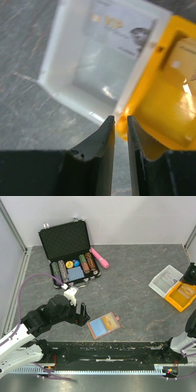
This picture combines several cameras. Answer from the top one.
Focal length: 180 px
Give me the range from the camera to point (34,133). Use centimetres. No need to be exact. About 39 centimetres.
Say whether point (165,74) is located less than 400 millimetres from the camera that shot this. Yes.
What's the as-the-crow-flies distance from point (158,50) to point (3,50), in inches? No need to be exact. About 12 inches.
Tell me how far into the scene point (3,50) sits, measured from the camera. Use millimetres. About 366 millimetres.
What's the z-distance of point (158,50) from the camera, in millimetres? About 172 millimetres.
